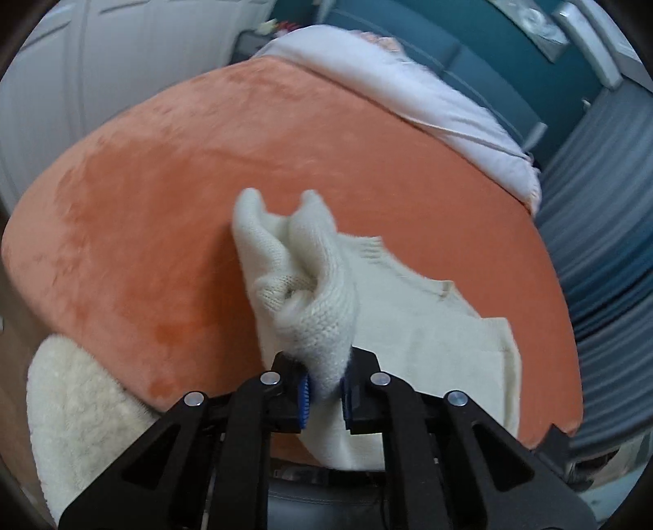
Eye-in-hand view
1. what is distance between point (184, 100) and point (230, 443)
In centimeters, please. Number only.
56.0
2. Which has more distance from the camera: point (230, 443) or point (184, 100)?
point (184, 100)
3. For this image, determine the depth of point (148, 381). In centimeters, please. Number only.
16.0
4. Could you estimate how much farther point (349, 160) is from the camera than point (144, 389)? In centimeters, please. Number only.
32.1
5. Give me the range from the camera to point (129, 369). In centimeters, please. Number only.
15.5
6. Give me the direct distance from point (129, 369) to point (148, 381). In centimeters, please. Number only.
2.1
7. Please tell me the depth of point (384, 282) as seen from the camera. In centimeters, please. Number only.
32.3
